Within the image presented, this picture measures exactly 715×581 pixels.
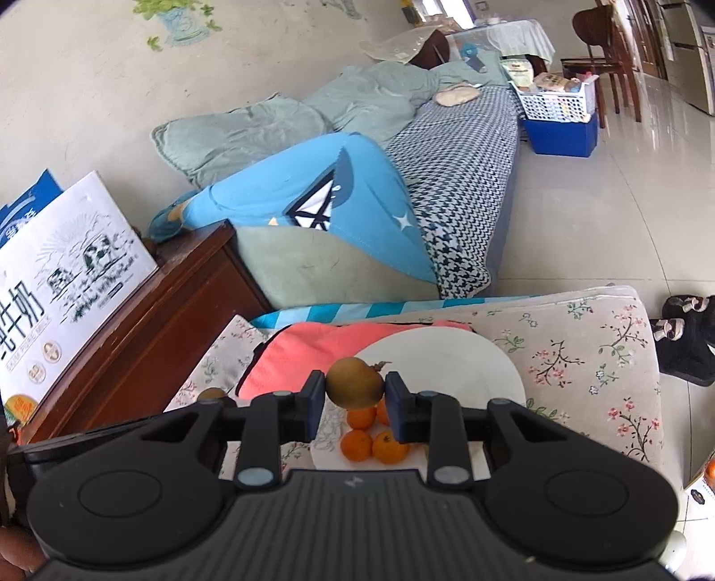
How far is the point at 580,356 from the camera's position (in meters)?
0.27

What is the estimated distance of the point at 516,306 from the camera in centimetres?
35.4

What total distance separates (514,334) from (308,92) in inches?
52.21

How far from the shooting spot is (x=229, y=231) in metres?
0.53

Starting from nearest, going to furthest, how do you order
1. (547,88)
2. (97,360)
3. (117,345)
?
(97,360) → (117,345) → (547,88)

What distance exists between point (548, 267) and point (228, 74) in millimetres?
1208

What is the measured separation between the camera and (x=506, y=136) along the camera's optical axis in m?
1.04

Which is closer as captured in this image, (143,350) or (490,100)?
(143,350)

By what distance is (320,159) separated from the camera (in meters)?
0.37

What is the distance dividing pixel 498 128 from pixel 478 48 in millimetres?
1294

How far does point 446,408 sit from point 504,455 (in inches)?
0.93

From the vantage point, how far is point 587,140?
115.1 cm

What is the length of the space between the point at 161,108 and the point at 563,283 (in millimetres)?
1233

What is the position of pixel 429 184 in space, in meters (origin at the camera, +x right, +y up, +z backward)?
(0.147, 0.221, -0.596)

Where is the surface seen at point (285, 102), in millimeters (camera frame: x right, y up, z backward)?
(-232, 688, -989)

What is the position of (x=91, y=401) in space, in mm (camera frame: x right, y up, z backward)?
(-356, -137, -335)

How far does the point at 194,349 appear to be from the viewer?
0.48 meters

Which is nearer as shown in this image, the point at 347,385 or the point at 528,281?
the point at 347,385

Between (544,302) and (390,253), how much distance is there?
0.658 ft

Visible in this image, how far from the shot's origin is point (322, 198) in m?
0.40

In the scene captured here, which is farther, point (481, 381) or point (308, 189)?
point (308, 189)

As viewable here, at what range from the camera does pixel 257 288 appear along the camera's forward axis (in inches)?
23.72

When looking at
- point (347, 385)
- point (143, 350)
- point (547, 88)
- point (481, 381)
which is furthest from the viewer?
point (547, 88)
